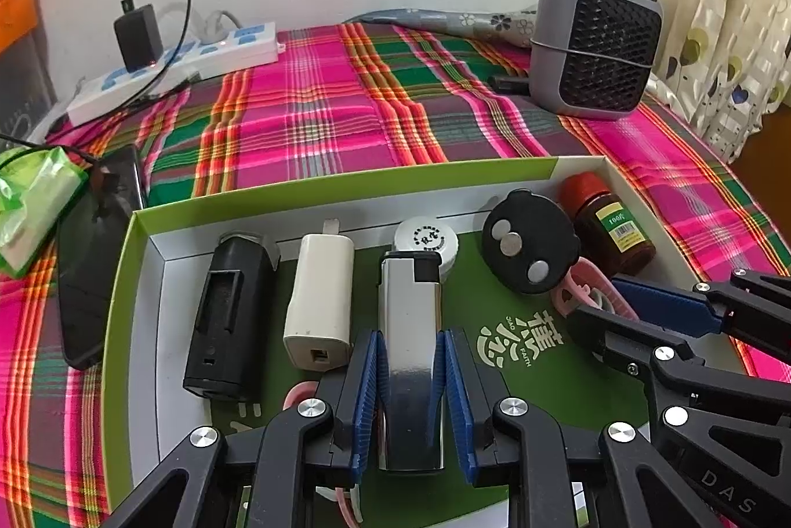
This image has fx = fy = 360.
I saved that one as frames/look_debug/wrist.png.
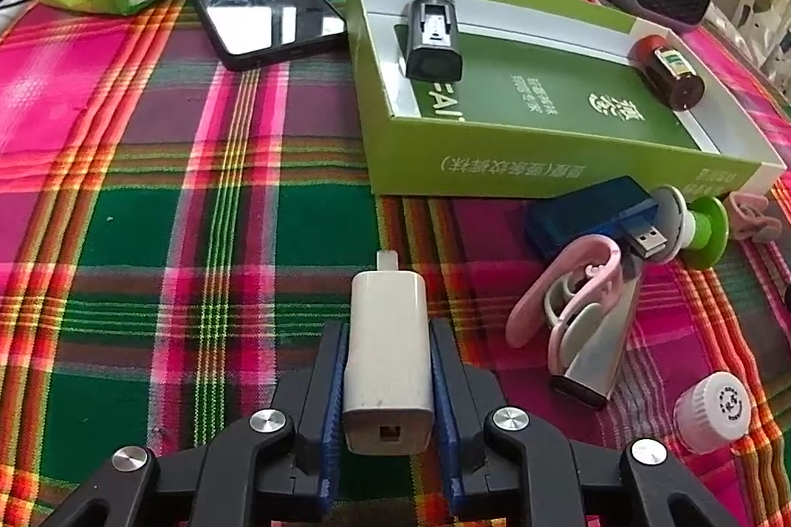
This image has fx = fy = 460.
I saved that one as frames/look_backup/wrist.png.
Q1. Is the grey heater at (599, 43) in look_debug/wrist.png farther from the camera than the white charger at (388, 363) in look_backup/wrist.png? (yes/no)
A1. yes

